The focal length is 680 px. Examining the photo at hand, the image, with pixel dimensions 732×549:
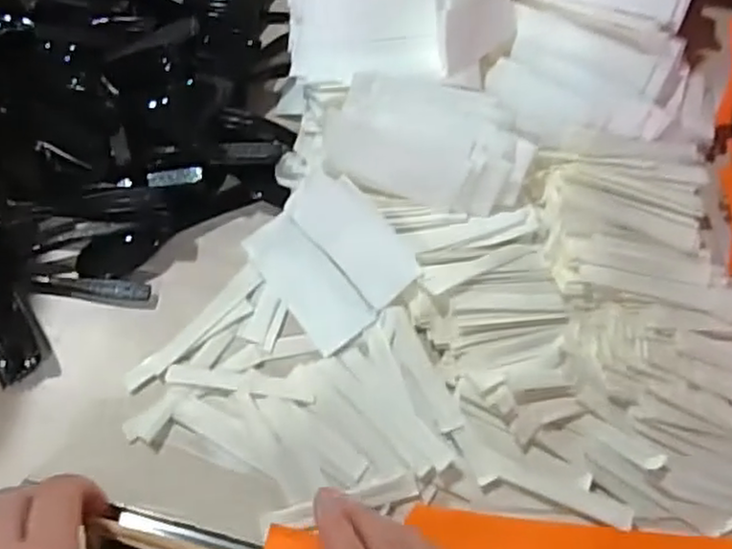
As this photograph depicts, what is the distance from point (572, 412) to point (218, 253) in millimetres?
247

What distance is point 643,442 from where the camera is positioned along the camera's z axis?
0.441 meters

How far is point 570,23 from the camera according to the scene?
1.648 ft

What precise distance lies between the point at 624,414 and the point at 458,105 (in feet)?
0.722

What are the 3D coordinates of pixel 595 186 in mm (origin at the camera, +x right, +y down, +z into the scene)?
(150, -61, 461)

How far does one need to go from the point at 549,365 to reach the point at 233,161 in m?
0.247

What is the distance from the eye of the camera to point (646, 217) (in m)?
0.464

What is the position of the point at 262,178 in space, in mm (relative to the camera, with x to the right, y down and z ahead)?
(-76, -70, 477)

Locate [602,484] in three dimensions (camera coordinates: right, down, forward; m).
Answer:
(0.138, 0.121, 0.435)

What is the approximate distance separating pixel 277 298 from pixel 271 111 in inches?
6.03

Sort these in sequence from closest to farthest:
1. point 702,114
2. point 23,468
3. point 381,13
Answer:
point 23,468 < point 381,13 < point 702,114

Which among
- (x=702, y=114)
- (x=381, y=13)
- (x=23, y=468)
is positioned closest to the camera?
(x=23, y=468)

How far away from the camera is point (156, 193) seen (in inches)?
17.46

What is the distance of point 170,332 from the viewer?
17.17 inches

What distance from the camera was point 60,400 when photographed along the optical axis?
416 millimetres

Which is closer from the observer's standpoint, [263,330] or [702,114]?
[263,330]

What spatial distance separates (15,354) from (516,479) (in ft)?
1.024

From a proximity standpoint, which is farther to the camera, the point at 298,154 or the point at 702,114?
the point at 702,114

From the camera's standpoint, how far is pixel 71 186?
0.442m

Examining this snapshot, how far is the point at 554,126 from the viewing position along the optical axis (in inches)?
18.99

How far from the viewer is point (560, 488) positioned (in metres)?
0.428

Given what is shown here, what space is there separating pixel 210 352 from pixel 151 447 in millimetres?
65

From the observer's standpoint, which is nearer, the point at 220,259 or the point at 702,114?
the point at 220,259
